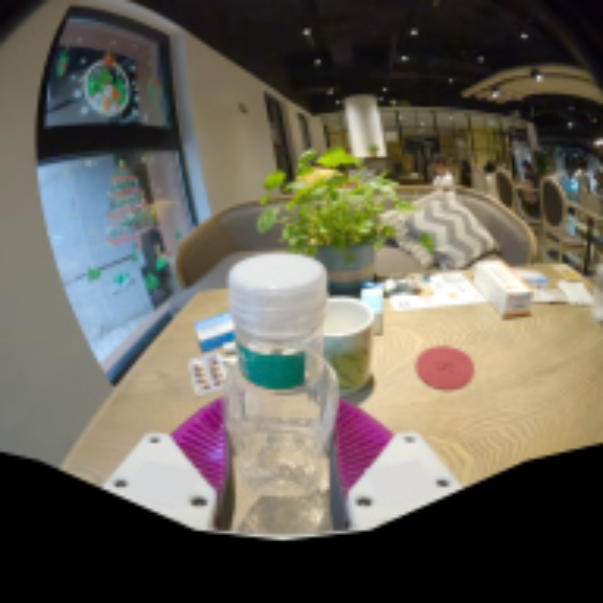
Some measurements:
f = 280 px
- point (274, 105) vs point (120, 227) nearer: Point (120, 227).
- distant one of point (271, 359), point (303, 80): Point (303, 80).
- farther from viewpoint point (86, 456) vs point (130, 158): Point (130, 158).
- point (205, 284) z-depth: 1.242 metres.
